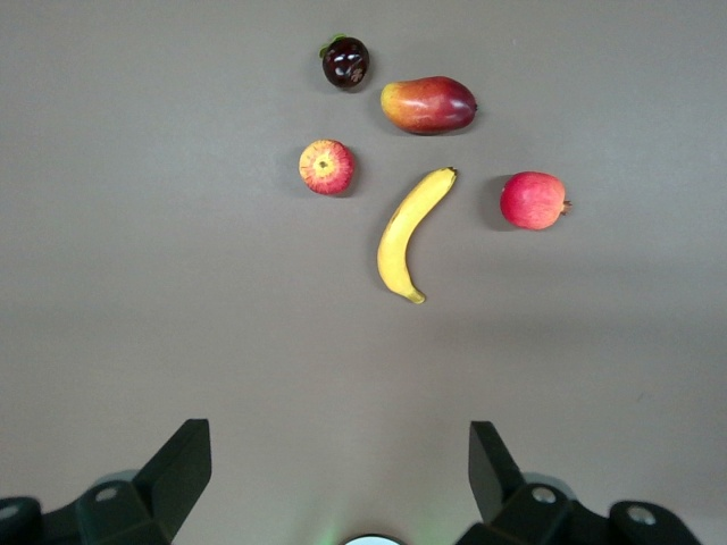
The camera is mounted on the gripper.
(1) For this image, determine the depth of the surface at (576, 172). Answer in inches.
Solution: 23.6
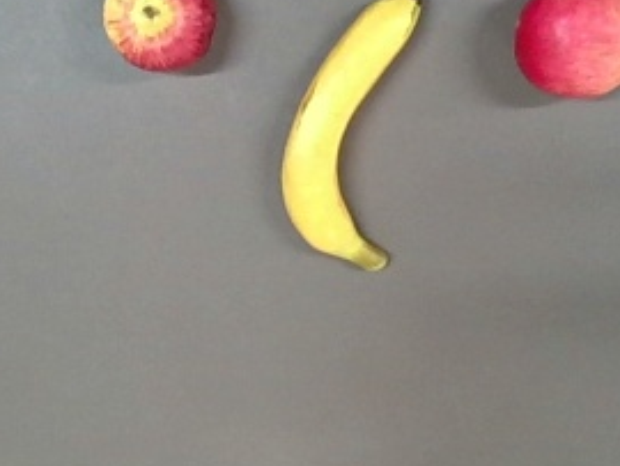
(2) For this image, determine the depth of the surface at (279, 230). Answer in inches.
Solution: 25.6
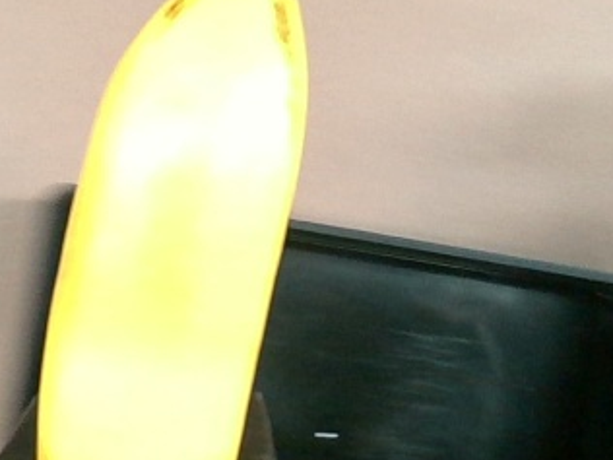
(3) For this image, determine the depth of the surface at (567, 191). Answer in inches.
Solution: 17.9
